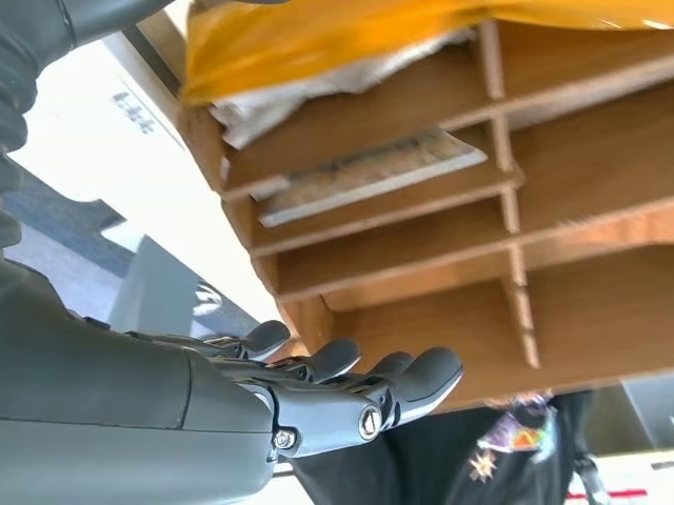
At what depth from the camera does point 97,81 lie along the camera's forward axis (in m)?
0.182

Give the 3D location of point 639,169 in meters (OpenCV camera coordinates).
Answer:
(0.111, -0.030, 0.170)

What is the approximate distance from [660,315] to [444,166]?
13.8 centimetres

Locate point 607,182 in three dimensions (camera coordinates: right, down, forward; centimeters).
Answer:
(10.1, -2.6, 17.1)

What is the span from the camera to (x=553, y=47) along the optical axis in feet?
0.483

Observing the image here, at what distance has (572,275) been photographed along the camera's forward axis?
235mm

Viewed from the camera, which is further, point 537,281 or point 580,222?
point 537,281

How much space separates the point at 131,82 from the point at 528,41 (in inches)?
5.95

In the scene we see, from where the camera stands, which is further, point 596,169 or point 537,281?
point 537,281

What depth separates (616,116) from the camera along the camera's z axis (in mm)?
183

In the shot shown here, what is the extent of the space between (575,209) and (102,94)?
195 mm

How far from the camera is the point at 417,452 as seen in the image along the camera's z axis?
63.9cm

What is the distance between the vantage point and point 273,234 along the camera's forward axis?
0.182m

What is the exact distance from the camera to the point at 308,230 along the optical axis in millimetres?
177

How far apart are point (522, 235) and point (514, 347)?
3.13 inches

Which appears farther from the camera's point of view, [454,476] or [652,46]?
[454,476]

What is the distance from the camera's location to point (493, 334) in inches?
9.22

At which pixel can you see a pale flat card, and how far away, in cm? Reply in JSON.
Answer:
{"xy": [372, 178], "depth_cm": 16.2}
